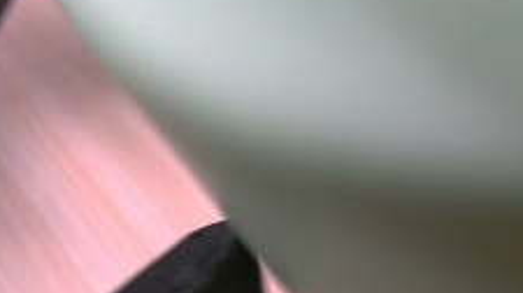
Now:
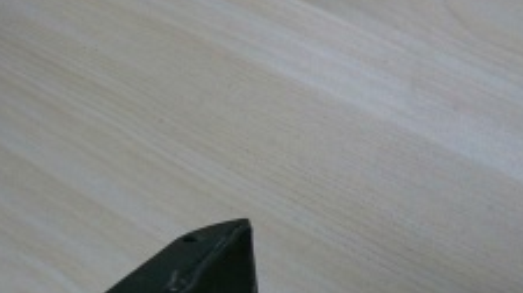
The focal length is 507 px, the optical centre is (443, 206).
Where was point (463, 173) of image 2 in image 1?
out of view
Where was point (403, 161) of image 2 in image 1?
out of view
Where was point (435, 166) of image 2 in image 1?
out of view
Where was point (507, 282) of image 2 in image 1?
out of view
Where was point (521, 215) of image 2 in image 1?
out of view
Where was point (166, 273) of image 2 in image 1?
on the gripper
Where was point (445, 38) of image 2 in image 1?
out of view
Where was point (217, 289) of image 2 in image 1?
on the gripper
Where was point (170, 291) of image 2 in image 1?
on the gripper
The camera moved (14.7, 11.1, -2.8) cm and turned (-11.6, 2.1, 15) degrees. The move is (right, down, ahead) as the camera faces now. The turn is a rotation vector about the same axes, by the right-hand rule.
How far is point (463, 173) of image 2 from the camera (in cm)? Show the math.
In image 1: out of view, so can't triangulate
Estimated depth ≈ 18.6 cm
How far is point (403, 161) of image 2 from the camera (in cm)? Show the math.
In image 1: out of view, so can't triangulate
Estimated depth ≈ 19.0 cm
